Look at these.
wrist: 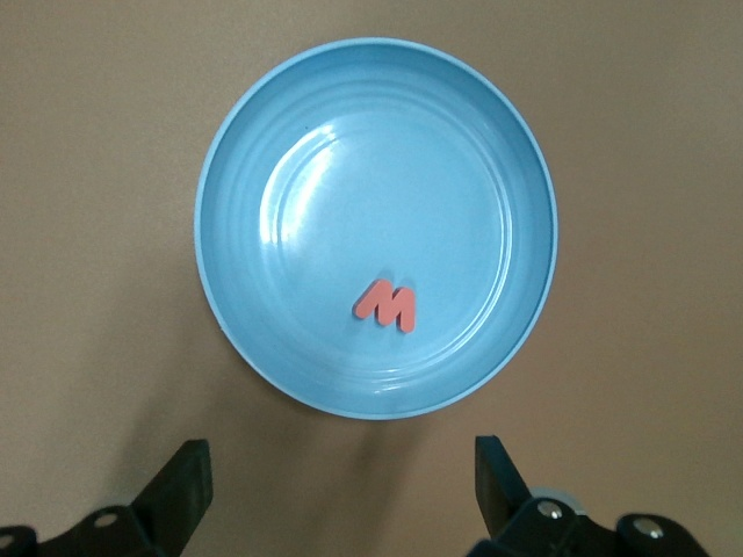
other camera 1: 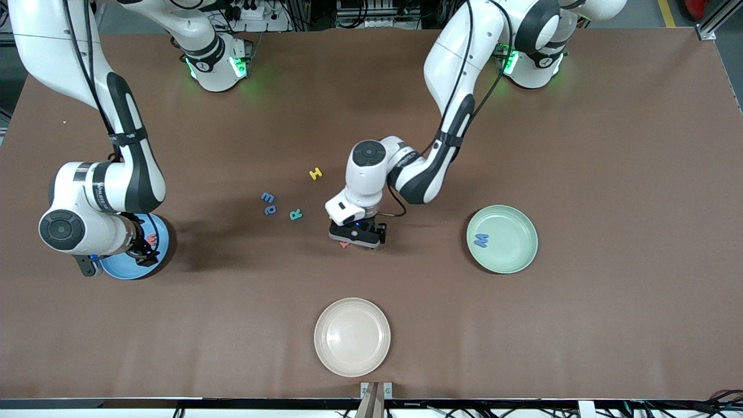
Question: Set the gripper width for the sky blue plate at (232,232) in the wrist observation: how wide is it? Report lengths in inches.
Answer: about 7.8 inches

